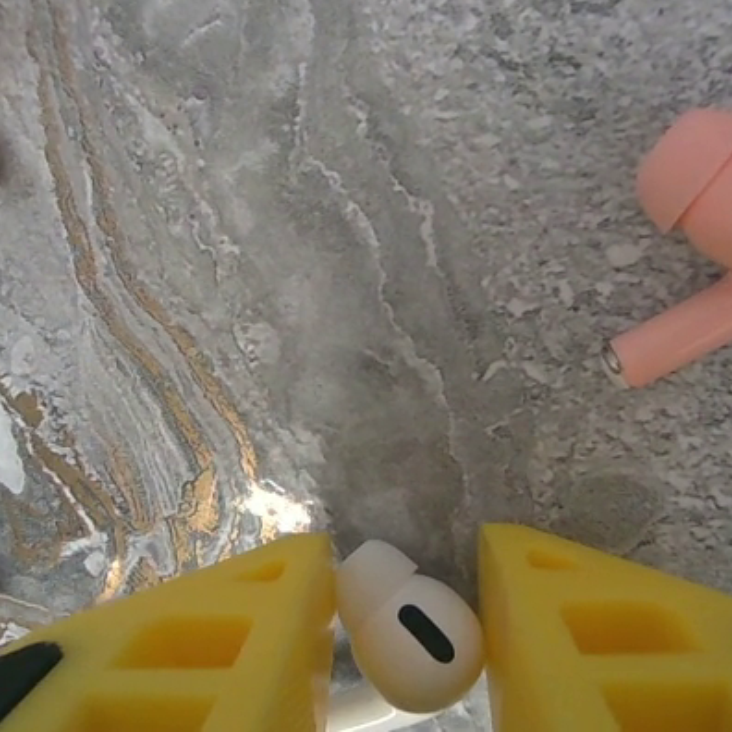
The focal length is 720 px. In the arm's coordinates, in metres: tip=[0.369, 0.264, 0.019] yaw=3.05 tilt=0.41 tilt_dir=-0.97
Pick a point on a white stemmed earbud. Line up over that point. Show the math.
White stemmed earbud: pixel (414, 631)
Spot straight below the gripper: (406, 562)
Offset right in the picture: about 0.003 m
Offset up in the picture: about -0.006 m
Picture right, in the arm's axes = (cos(yaw), sin(yaw)) = (cos(3.05), sin(3.05)) = (-0.996, 0.091)
Picture up, in the arm's axes = (-sin(yaw), cos(yaw)) = (-0.091, -0.996)
Move = offset right * picture right + offset up * picture up = 0.003 * (-0.996, 0.091) + (-0.006) * (-0.091, -0.996) = (-0.002, 0.006) m
New position = tip + move = (0.369, 0.264) + (-0.002, 0.006) = (0.367, 0.270) m
Distance to move = sqrt((-0.002)^2 + 0.006^2) = 0.006 m
Lined up before moving (within 0.02 m)? 0.006 < 0.02, so yes
